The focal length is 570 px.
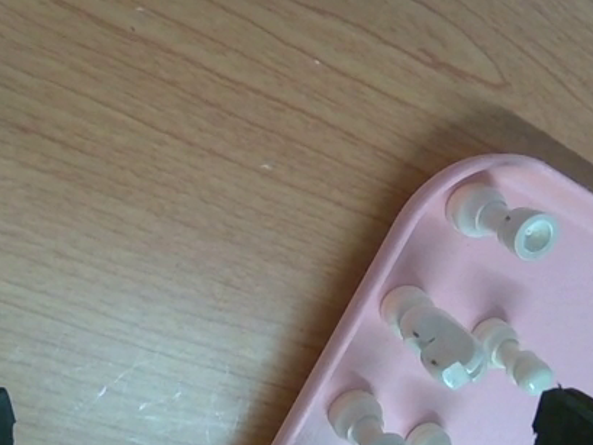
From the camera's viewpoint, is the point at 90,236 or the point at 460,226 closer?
the point at 90,236

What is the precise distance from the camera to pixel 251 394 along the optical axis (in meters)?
0.179

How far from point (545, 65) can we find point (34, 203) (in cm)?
15.4

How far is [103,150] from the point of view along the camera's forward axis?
14.2cm

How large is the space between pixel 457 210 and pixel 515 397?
86mm

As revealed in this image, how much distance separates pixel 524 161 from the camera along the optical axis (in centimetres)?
16.9

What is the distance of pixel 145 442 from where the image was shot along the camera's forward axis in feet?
0.566

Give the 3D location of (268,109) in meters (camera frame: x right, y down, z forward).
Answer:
(-0.008, -0.030, 0.153)

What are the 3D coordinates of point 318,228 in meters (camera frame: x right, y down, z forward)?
(0.006, 0.002, 0.169)

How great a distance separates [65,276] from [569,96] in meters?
0.161

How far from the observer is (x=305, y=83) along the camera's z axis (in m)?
0.154

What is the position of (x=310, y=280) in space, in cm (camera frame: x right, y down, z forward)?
(0.4, 1.8, 17.3)

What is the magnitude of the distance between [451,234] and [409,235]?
0.015 meters

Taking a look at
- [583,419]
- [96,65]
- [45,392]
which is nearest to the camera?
[583,419]

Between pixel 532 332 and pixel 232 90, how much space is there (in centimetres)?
13.8

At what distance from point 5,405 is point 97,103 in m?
0.076

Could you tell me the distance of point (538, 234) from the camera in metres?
0.154

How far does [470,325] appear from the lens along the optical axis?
196mm

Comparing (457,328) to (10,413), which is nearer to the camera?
(10,413)

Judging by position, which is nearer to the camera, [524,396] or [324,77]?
[324,77]

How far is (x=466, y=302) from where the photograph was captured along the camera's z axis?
19.2cm

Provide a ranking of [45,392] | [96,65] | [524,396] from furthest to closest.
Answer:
[524,396], [45,392], [96,65]

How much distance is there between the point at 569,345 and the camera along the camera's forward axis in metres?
0.214
